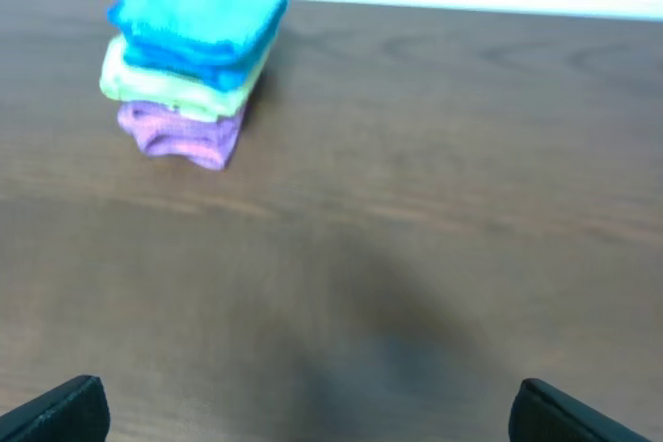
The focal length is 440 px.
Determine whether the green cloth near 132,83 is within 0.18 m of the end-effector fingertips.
no

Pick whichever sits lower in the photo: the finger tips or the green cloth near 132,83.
the finger tips

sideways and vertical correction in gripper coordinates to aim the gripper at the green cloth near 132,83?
left 0.138 m / up 0.034 m

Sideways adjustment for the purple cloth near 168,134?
left 0.114 m

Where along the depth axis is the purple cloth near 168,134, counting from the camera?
~0.368 m

